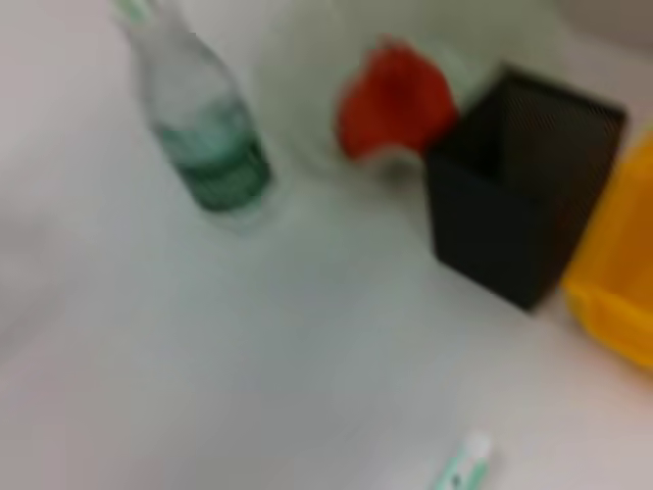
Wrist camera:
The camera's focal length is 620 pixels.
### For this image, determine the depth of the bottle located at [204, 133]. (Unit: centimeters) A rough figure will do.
37

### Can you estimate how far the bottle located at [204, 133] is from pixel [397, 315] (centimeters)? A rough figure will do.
16

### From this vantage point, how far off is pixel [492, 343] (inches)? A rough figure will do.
14

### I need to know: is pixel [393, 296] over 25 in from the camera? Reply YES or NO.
NO

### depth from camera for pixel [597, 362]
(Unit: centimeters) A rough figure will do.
34

